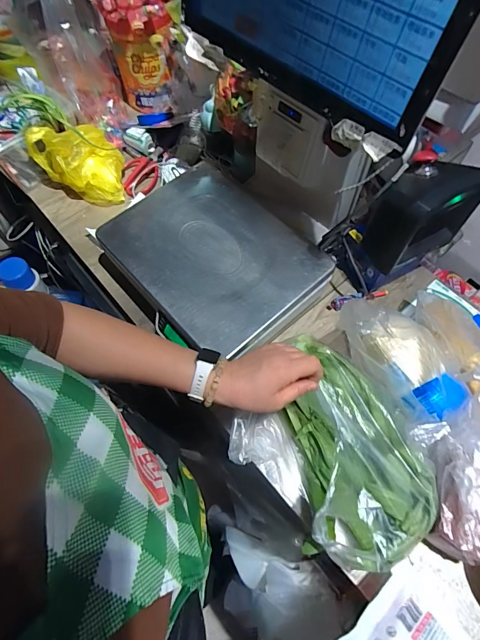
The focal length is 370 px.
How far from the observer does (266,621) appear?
2.089 ft

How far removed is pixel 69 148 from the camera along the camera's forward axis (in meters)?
0.720

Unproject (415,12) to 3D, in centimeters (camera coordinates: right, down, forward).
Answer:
(15.6, -27.3, 32.5)

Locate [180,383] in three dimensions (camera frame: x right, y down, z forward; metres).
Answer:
(-0.071, 0.075, 0.434)

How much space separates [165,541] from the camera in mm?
286

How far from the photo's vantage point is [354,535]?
46.9cm

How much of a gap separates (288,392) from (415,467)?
19.2 cm

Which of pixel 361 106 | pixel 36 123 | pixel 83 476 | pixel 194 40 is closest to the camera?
pixel 83 476

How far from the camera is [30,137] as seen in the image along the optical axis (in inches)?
28.06

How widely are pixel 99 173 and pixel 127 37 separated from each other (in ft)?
1.029

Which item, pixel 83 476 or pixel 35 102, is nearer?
pixel 83 476

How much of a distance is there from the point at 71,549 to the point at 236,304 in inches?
15.42

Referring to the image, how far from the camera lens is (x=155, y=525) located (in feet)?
0.938

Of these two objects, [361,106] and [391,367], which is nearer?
[361,106]

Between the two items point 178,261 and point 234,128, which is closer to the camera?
point 178,261

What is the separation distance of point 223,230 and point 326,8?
0.325m

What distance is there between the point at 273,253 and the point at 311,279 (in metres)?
0.084

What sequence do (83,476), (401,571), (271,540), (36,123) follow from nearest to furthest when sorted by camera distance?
(83,476), (401,571), (271,540), (36,123)

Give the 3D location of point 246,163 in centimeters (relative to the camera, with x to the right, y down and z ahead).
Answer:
(1.4, -32.8, 76.7)

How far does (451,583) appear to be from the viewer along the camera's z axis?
47.4 cm

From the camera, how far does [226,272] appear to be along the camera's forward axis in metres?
0.589

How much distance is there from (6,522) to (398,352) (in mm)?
490

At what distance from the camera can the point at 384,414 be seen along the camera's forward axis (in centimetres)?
49.8
